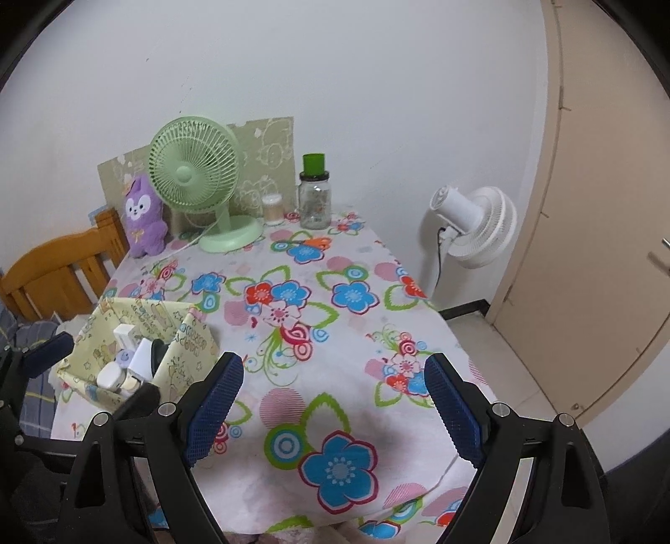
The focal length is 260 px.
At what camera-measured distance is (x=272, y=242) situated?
588 mm

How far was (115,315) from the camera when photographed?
30.2cm

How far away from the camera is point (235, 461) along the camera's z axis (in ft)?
0.738

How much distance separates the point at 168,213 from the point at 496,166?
116.8 cm

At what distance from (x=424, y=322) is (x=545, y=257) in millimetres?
964

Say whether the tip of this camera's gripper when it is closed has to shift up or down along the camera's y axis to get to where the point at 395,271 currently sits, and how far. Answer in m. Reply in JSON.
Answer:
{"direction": "up", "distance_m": 0.066}

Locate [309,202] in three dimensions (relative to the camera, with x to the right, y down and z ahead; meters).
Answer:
(-0.056, -0.202, 0.592)

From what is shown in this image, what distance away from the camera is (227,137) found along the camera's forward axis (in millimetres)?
385

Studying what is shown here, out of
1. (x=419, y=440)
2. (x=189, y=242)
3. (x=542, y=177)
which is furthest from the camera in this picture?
(x=542, y=177)

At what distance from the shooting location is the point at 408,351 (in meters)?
0.349

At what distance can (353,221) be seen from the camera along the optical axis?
669 mm

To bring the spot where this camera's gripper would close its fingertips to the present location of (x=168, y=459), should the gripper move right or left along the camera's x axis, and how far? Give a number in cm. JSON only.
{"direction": "left", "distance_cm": 4.6}

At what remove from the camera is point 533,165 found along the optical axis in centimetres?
78.4

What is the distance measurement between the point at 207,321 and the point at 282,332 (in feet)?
0.440

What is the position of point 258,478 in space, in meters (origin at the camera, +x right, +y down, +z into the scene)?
(-0.079, 0.207, 0.212)

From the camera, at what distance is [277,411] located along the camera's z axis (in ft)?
0.914

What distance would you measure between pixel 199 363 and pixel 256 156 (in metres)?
0.553

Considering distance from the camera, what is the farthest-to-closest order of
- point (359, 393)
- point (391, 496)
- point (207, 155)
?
point (207, 155) → point (359, 393) → point (391, 496)

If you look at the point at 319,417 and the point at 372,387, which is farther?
the point at 372,387

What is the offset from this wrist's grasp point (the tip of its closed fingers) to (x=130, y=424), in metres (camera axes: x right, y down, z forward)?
(-0.071, 0.011, -0.071)

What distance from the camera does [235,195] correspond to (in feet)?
2.151

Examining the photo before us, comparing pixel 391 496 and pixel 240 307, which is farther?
pixel 240 307

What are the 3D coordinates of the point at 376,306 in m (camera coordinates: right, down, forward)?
(0.072, 0.033, 0.420)

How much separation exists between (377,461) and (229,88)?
0.789m

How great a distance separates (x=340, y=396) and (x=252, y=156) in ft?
2.022

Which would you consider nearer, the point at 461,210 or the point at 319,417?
the point at 319,417

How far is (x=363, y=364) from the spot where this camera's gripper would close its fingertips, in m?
0.219
